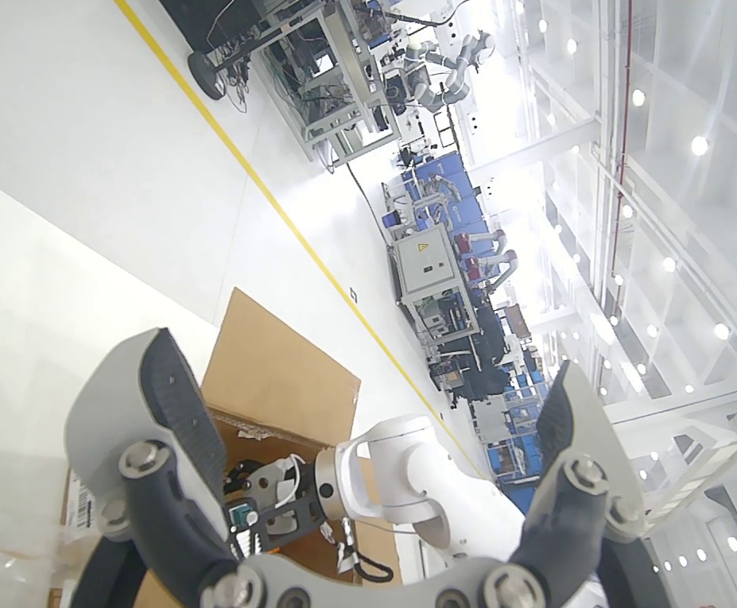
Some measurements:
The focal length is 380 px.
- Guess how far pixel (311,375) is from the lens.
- approximately 1.6 ft
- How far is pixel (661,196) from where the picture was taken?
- approximately 15.7 ft
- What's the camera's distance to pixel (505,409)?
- approximately 20.6 ft
